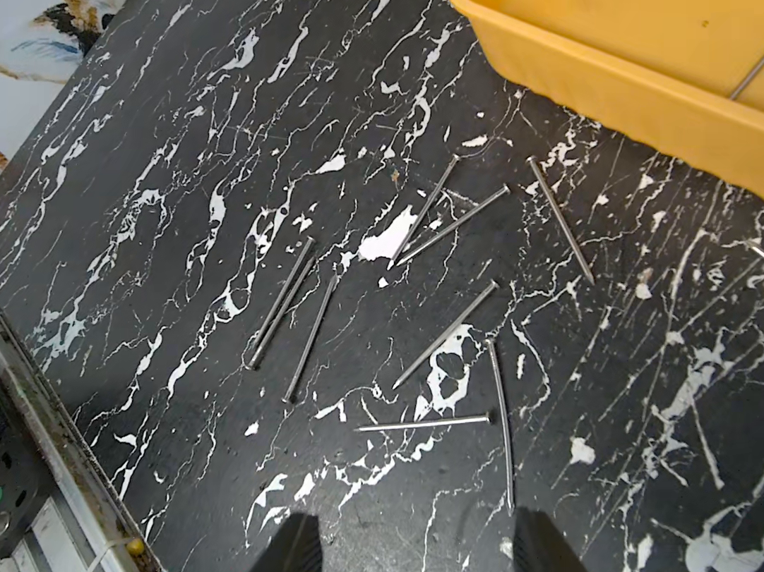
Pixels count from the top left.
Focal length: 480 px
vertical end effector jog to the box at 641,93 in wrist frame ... 6 cm up
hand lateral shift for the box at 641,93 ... 9 cm to the right
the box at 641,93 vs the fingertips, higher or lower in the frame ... higher
